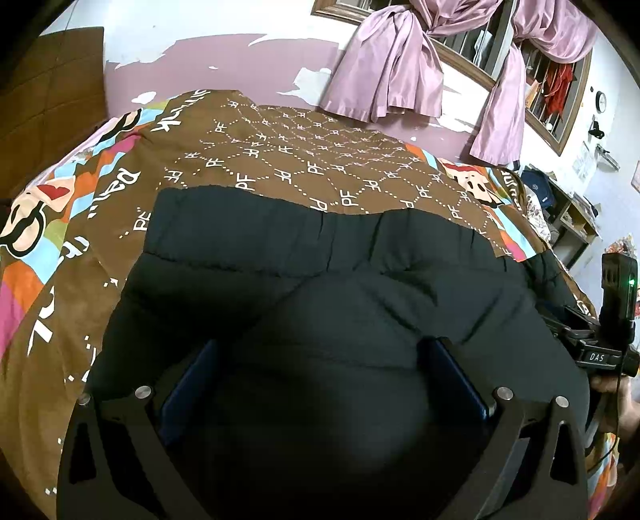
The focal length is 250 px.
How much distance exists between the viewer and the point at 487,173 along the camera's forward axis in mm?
951

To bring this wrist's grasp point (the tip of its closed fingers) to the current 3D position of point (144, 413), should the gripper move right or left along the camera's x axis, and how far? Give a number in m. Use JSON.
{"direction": "left", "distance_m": 0.055}

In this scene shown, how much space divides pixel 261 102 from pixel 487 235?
3.088ft

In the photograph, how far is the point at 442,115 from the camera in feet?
2.915

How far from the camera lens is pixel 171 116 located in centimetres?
47.4

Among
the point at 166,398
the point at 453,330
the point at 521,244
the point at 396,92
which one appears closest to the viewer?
the point at 166,398

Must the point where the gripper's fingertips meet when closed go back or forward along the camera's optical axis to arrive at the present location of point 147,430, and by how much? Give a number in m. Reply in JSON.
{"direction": "back", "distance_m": 0.086}

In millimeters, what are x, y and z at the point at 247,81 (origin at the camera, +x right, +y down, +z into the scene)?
(-294, -753, 736)

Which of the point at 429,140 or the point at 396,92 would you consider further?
the point at 429,140

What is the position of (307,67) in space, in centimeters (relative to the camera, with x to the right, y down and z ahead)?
(-5.4, -80.1, 72.4)

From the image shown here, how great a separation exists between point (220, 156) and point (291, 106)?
70.3 cm

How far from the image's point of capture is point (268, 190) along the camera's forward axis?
307 mm

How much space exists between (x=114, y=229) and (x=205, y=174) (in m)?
0.147

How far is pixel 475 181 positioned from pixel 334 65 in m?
0.759

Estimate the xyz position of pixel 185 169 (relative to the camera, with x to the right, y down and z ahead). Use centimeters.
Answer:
(-20.4, -15.0, 30.5)

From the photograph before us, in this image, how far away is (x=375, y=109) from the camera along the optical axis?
77.1 cm

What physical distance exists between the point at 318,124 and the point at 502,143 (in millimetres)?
995

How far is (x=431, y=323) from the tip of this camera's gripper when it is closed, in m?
0.063

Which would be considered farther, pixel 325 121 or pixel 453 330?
pixel 325 121

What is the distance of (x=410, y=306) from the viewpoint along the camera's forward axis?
12.9cm

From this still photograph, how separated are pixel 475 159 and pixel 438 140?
26.5cm

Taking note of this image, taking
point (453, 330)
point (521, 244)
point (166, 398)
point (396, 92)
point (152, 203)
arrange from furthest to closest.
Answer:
1. point (396, 92)
2. point (521, 244)
3. point (152, 203)
4. point (453, 330)
5. point (166, 398)

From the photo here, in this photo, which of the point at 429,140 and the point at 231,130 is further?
the point at 429,140

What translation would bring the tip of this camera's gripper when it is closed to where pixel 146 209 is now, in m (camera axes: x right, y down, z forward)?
(-0.211, -0.107, 0.104)

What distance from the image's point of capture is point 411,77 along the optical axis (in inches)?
27.23

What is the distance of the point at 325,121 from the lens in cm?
75.0

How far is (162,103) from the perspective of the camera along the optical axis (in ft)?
1.709
